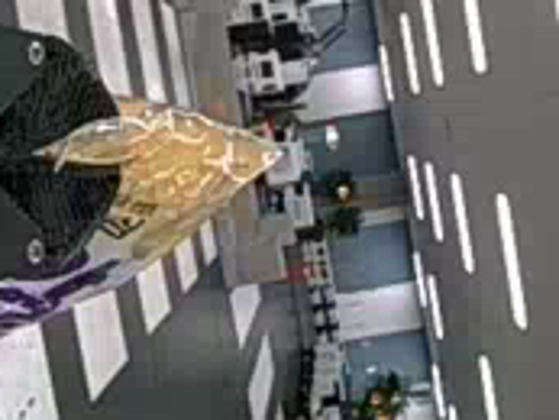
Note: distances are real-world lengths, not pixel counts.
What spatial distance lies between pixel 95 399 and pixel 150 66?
265.3 centimetres

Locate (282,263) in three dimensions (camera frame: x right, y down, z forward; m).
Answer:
(0.046, 0.499, 6.782)

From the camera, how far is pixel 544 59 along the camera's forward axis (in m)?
4.466

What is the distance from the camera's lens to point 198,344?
5.254 m

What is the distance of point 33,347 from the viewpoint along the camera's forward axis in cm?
272.1

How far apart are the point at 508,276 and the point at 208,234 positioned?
2.846 meters

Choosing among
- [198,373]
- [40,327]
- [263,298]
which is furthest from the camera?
[263,298]

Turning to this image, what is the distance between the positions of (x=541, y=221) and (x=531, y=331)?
1.326 metres

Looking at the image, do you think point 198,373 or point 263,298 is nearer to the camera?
point 198,373

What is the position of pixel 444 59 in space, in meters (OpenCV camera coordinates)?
(1.915, -1.745, 7.894)

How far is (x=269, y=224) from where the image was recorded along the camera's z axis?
8450 millimetres

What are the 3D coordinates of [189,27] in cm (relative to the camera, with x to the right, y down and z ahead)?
(-84.1, -172.5, 656.8)

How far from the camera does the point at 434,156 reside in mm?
9975

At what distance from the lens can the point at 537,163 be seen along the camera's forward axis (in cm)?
506.3

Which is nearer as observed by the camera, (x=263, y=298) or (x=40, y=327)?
(x=40, y=327)

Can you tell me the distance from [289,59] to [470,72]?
139.99 inches

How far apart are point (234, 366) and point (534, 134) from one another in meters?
3.360

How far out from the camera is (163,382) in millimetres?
4276

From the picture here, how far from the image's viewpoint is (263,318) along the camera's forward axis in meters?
8.644

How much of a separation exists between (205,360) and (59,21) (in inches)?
113.57

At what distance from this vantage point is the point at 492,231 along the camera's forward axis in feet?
22.953

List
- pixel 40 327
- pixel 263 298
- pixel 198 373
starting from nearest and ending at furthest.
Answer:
1. pixel 40 327
2. pixel 198 373
3. pixel 263 298
